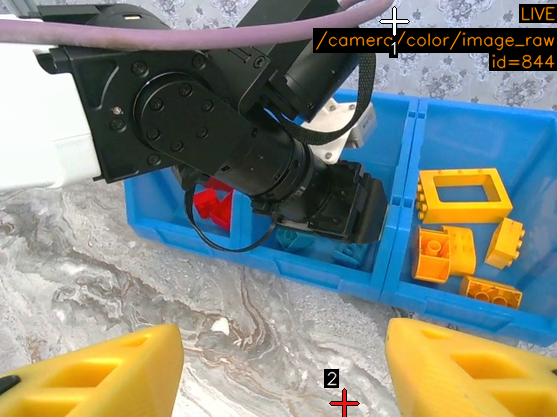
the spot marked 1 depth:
496 mm
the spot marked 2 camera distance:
319 mm
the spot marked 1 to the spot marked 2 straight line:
506 mm
